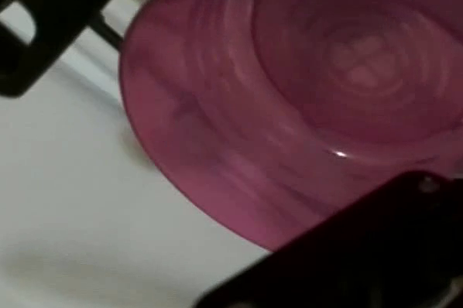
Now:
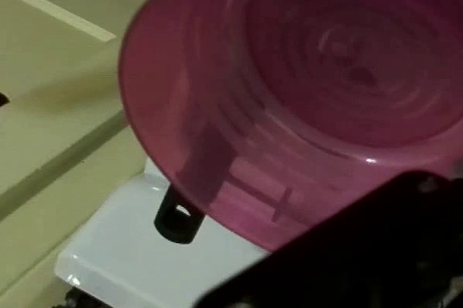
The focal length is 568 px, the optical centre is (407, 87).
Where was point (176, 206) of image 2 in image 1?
out of view
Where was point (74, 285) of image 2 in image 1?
out of view
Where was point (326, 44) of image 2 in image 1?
moved
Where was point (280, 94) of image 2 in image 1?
moved
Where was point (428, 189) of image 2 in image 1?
on the gripper
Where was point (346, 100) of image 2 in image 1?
moved
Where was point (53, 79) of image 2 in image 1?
out of view
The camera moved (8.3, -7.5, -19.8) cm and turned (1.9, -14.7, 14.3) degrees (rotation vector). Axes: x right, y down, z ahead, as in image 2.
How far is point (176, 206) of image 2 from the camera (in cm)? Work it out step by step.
In image 1: out of view, so can't triangulate
Depth ≈ 38.9 cm
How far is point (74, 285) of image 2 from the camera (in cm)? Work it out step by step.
In image 1: out of view, so can't triangulate
Depth ≈ 46.1 cm
